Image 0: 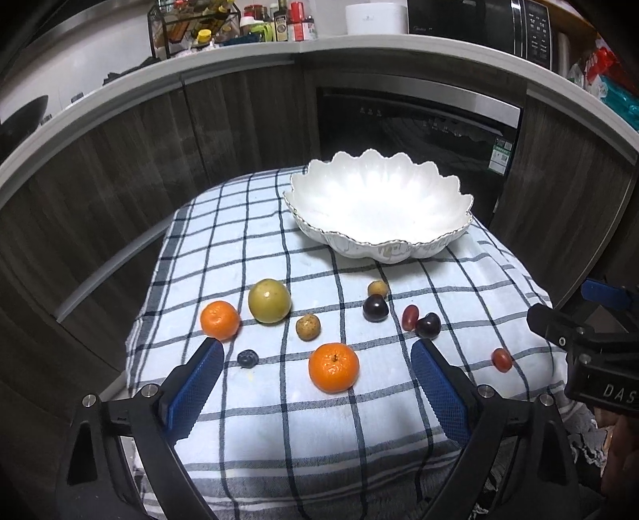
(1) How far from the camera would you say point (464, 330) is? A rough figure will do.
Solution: 24 cm
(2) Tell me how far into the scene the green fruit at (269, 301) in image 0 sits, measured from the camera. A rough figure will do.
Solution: 25 cm
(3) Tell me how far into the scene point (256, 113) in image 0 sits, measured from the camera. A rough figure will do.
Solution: 58 cm
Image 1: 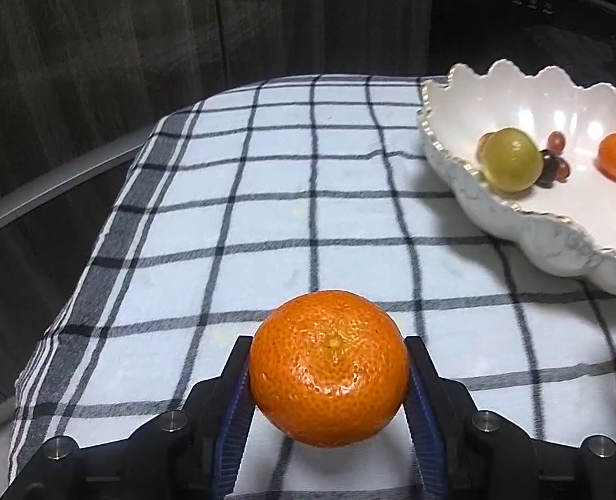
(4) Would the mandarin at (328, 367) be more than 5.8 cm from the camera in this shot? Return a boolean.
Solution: true
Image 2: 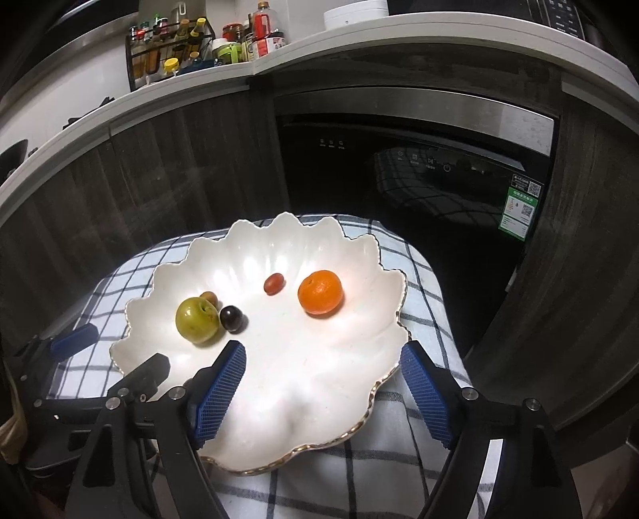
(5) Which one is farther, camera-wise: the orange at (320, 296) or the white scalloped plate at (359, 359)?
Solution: the orange
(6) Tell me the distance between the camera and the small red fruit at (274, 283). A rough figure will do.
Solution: 28 cm
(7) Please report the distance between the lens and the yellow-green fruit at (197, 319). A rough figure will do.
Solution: 22 cm
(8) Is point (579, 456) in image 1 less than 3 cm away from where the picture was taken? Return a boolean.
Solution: false
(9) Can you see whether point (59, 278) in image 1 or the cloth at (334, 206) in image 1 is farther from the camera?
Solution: point (59, 278) in image 1
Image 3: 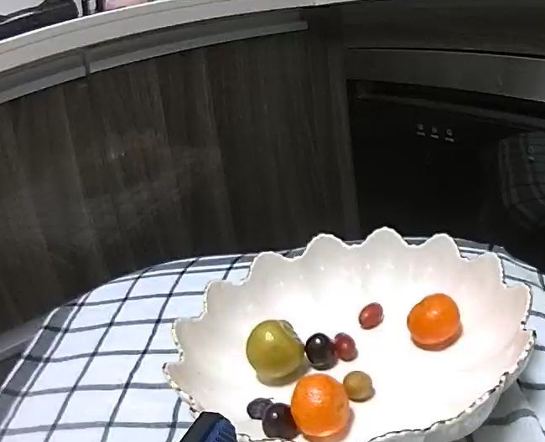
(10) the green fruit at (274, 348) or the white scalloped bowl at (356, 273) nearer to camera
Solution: the green fruit
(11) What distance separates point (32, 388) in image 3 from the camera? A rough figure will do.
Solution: 48 cm
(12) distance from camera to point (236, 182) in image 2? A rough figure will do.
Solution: 60 cm
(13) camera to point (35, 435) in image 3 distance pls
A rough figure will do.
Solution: 41 cm
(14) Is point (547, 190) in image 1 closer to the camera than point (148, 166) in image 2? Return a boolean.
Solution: true
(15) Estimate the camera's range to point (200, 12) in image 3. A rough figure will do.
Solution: 70 cm
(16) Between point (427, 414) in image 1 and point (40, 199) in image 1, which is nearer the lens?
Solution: point (427, 414) in image 1
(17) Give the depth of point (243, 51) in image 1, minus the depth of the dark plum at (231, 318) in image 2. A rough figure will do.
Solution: 28 cm
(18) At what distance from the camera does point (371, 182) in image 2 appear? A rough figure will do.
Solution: 43 cm
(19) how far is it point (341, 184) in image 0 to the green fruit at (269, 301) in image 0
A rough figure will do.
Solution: 29 cm
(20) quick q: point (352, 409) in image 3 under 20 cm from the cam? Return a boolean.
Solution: false
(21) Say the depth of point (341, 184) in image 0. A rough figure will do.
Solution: 44 cm
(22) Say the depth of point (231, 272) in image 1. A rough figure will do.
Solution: 24 cm
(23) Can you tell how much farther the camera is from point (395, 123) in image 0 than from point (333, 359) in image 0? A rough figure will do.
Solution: 34 cm
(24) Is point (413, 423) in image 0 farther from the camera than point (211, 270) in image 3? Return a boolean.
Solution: false
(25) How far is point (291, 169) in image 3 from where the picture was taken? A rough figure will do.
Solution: 88 cm
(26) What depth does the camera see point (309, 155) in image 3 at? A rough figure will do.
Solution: 89 cm
